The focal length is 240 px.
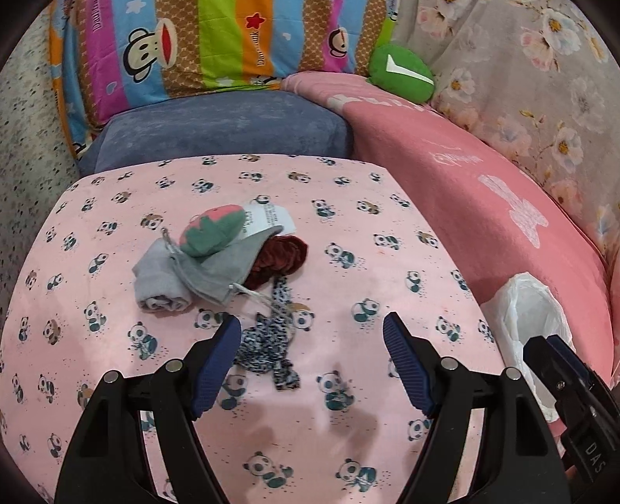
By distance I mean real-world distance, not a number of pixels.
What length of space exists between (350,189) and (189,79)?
70.9 centimetres

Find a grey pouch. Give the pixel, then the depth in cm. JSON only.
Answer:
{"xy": [184, 271], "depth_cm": 18.0}

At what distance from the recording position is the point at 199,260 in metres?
0.20

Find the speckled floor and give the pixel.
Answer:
(20, 162)

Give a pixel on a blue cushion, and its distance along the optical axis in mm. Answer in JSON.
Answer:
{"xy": [216, 127], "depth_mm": 488}

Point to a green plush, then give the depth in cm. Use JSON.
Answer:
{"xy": [404, 72], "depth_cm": 85.3}

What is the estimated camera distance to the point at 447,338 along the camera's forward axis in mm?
223

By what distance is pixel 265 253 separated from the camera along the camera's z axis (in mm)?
203

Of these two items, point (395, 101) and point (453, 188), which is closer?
point (453, 188)

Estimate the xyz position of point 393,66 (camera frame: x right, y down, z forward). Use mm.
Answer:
(400, -889, 850)

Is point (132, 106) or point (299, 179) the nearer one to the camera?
point (299, 179)

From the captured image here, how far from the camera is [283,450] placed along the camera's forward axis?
0.14m

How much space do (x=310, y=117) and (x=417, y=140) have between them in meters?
0.31

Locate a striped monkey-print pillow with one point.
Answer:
(192,48)

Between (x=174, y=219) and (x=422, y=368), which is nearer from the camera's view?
(x=422, y=368)

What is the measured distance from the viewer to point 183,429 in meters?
0.04

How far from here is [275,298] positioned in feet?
0.73

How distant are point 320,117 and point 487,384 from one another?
731 millimetres

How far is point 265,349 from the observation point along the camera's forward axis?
184 millimetres

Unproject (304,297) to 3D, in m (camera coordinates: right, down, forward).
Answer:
(-0.005, 0.045, 0.233)

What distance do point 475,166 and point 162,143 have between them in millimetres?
759

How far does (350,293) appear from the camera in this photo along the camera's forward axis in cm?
24.5

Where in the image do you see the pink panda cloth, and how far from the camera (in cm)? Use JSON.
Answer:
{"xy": [349, 217], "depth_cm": 32.5}
